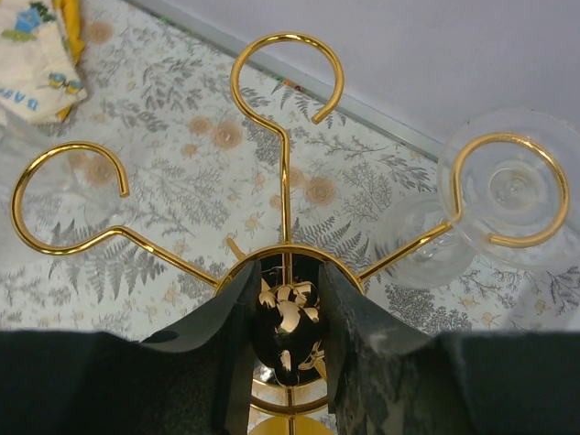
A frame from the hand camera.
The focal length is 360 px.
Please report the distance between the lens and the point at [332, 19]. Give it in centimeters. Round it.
41 centimeters
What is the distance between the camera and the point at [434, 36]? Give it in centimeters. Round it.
35 centimeters
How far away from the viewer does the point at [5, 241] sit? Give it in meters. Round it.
0.45 meters
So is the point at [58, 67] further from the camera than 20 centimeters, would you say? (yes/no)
yes
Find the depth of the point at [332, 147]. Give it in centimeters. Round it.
48 centimeters
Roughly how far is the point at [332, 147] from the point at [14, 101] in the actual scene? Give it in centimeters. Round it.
41 centimeters
